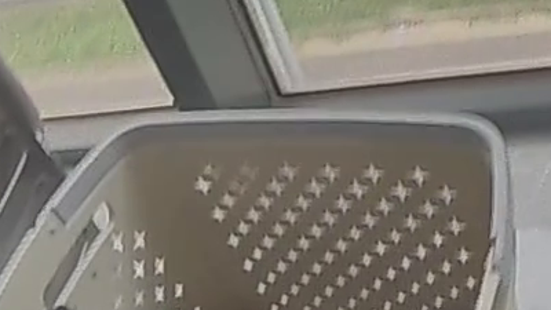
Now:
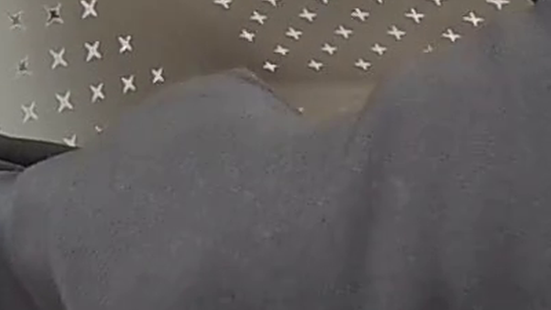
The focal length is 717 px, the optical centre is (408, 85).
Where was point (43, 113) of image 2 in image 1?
out of view
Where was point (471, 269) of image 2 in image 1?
out of view
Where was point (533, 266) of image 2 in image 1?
out of view
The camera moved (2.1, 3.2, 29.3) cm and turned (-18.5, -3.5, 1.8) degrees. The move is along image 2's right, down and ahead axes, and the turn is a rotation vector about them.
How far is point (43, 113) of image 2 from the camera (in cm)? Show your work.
Same point in image 1: out of view, so can't triangulate
Depth ≈ 40.7 cm
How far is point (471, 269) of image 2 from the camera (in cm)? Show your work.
Same point in image 1: out of view, so can't triangulate
Depth ≈ 8.3 cm
